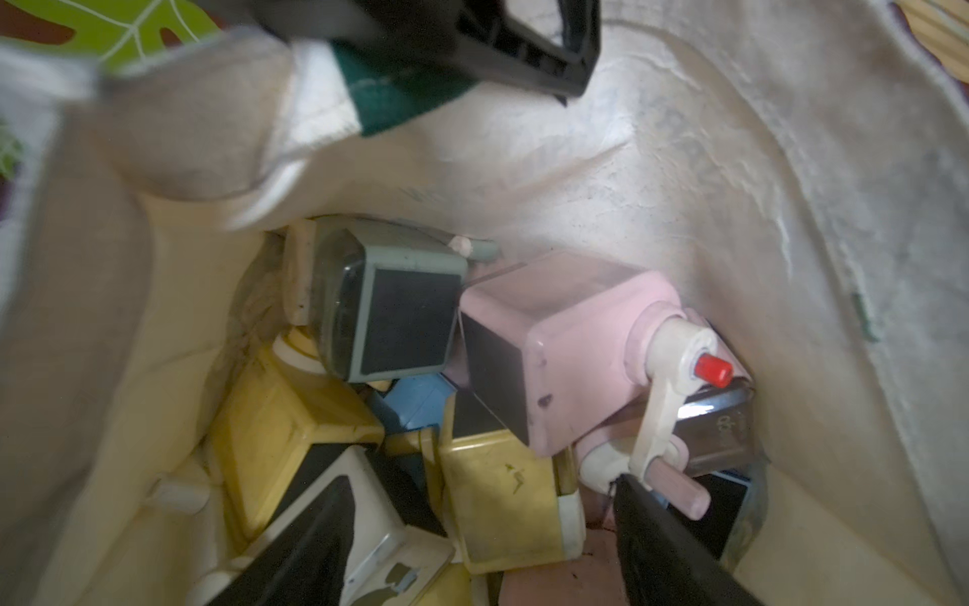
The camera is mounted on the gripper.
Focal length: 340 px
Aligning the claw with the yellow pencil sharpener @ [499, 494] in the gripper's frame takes 0.7 centimetres to the right and 5.6 centimetres down.
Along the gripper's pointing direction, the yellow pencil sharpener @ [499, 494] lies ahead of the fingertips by 4.1 centimetres.
